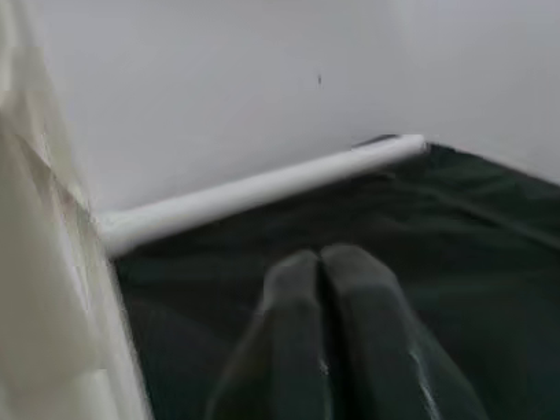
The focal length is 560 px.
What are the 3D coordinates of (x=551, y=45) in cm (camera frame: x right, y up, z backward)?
(40.1, 24.3, -82.5)

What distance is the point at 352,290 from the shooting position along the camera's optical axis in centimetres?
7.4

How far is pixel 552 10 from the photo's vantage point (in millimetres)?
802

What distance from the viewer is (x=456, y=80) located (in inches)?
30.67

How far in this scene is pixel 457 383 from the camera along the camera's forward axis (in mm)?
64

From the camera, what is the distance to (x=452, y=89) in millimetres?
783

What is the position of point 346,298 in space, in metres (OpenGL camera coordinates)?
(0.009, -0.012, -0.073)

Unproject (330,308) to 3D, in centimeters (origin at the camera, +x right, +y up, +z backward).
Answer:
(0.7, -1.3, -7.4)

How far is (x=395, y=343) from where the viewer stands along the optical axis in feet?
0.214

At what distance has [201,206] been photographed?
1.806ft

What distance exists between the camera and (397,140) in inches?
26.32

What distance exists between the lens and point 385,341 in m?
0.066
